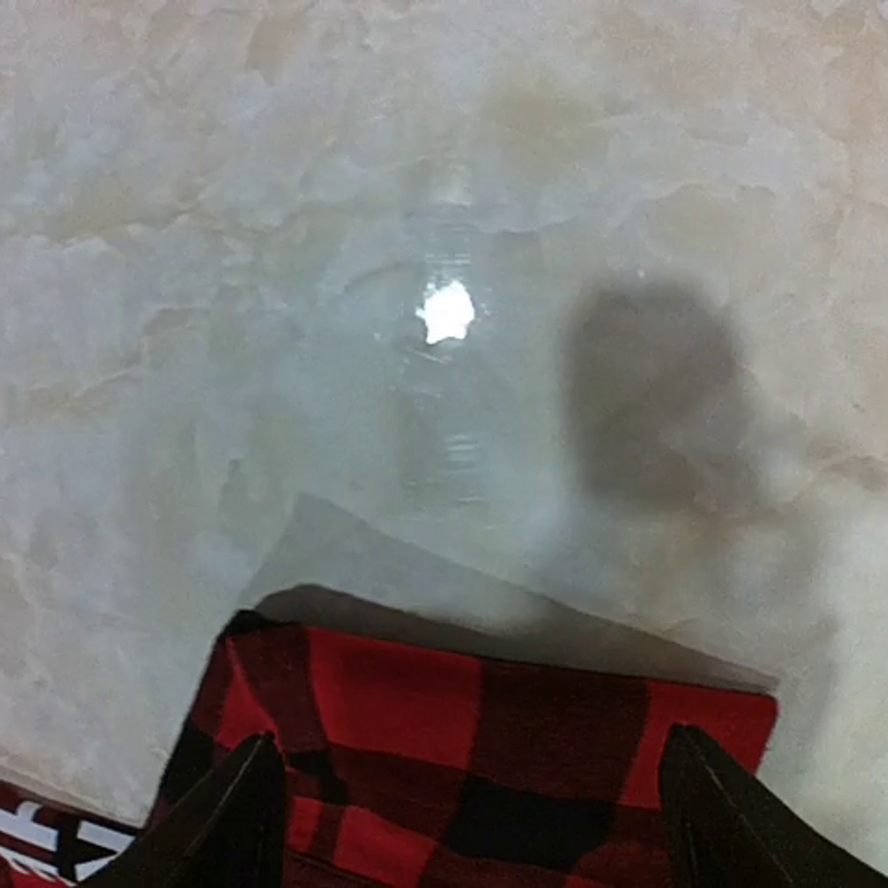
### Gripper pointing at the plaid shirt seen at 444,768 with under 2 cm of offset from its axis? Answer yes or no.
no

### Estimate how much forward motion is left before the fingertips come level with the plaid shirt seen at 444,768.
1.4 in

